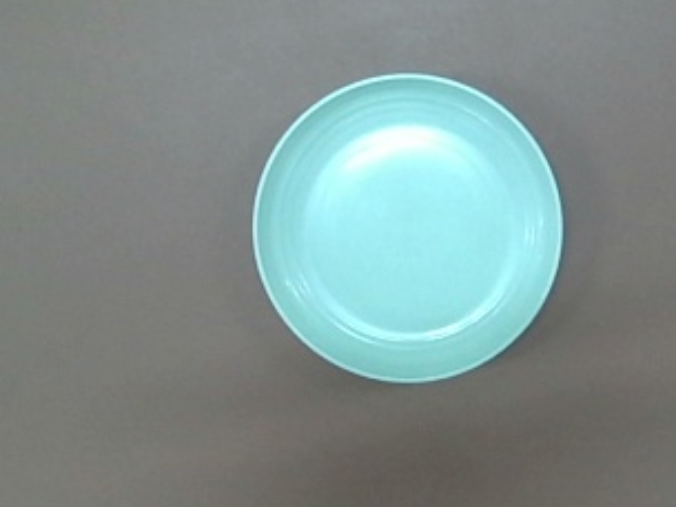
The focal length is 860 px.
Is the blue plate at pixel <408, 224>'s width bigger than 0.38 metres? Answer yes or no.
No

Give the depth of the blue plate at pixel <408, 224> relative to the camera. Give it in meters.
About 0.569 metres

